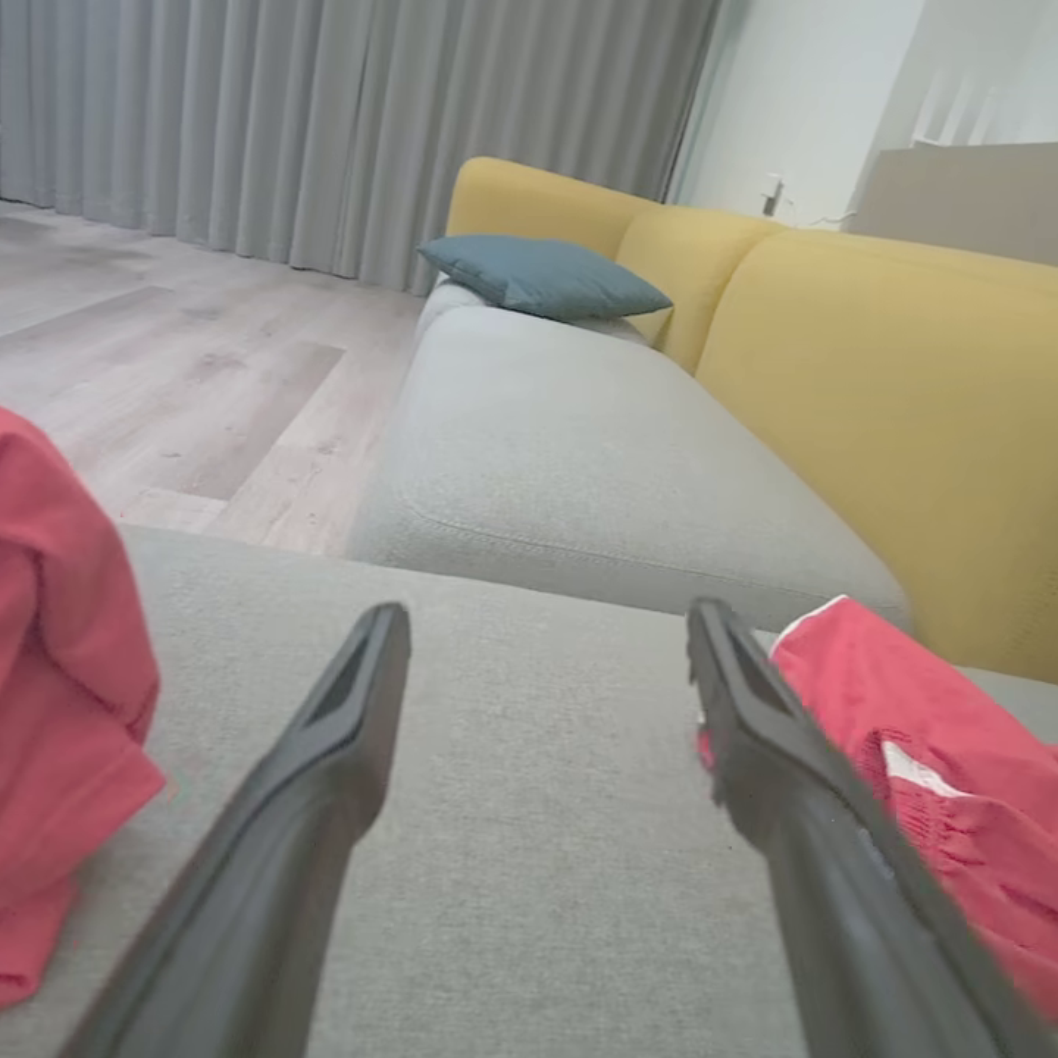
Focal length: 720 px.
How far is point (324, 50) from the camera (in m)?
3.007
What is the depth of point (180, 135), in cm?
309.5
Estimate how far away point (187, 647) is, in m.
0.333
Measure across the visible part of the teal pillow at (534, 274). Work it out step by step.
Real size ≈ 64.0 cm
Opposite edges: (419, 248), (669, 306)
Size in pixels = √((669 - 419)² + (306 - 248)²) = 257 px
